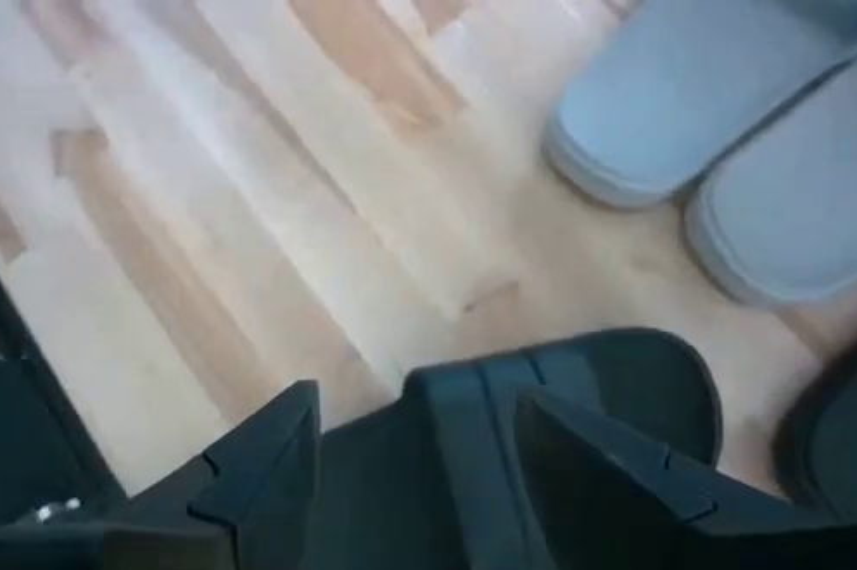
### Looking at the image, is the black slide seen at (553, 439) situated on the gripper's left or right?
Right.

